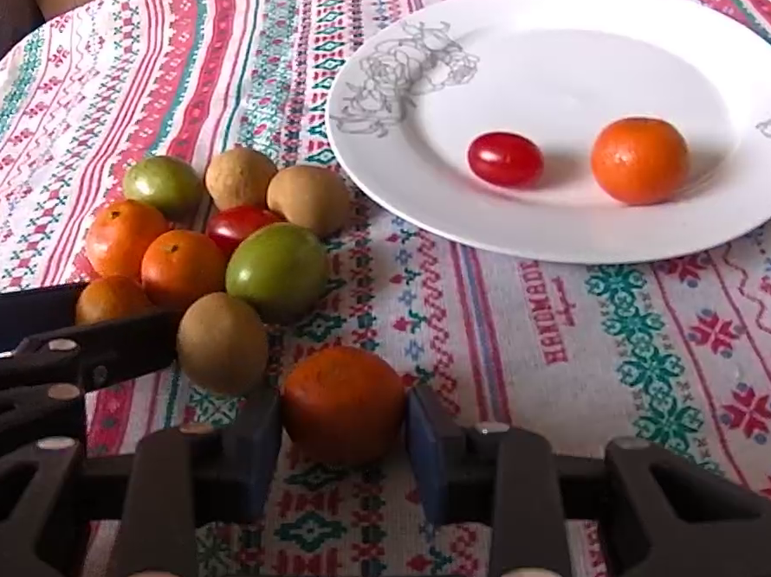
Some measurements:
Were the small orange at (x=639, y=159) swapped with the dull orange at (x=109, y=298), would the small orange at (x=639, y=159) move toward the right side of the frame?
1) no
2) yes
1)
On the horizontal interval spanning the centers of the small orange at (x=639, y=159) and the green fruit at (x=277, y=270), which end, left or right, is the small orange at (x=639, y=159) at?
1) left
2) right
2)
Quick one: tapping the cherry tomato at (x=505, y=157) to move it farther from the green fruit at (x=277, y=270). left or right side, as seen in the image?
1) right
2) left
2)
Suppose the image is a map with north at the top. Is the dull orange at (x=109, y=298) north of the cherry tomato at (x=505, y=157)?
1) yes
2) no
2)
Would the test x < width / 2 evaluate to true for the brown fruit at (x=222, y=355)?
1) yes
2) no
1)
To centre the cherry tomato at (x=505, y=157) in a zoomed-in view, which direction should the view window pan, right or left?
1) right
2) left
1)
